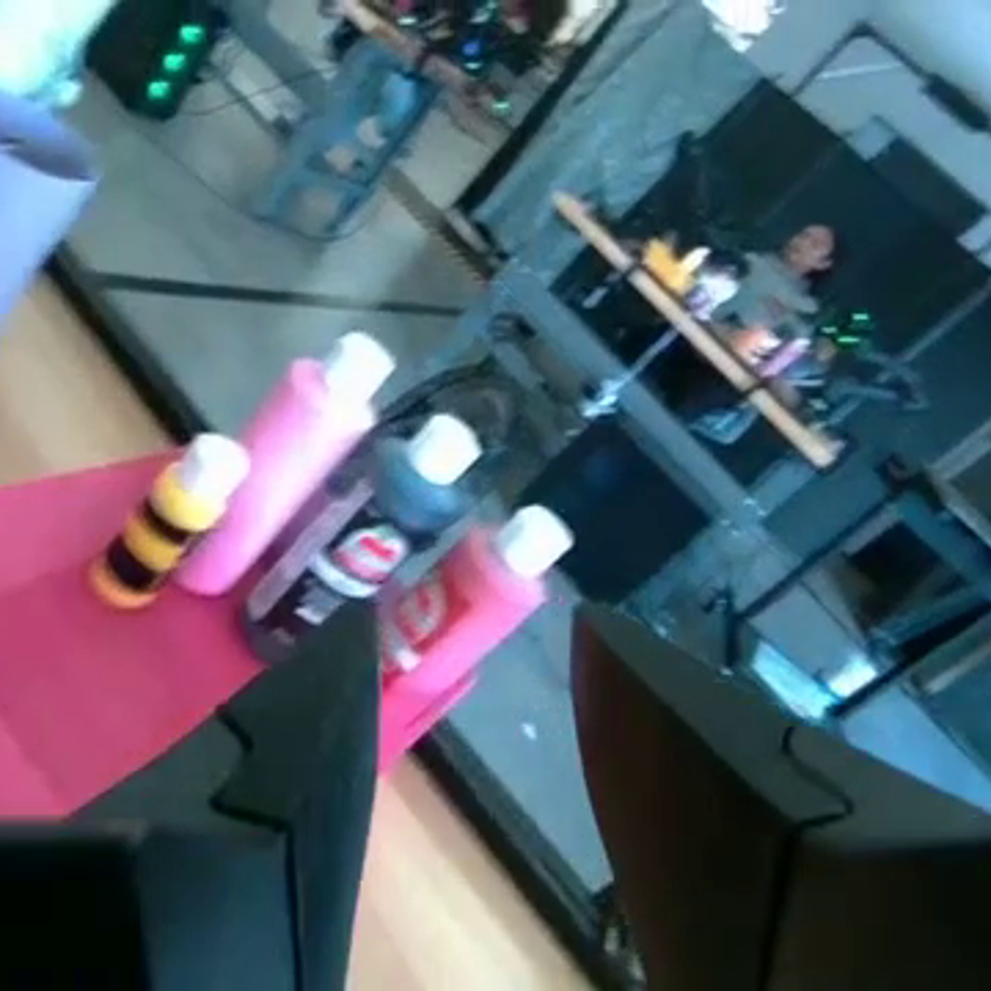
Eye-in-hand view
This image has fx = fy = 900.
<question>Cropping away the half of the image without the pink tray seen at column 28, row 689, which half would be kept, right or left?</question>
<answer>left</answer>
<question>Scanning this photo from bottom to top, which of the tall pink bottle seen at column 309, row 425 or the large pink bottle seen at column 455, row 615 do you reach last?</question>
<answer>the tall pink bottle</answer>
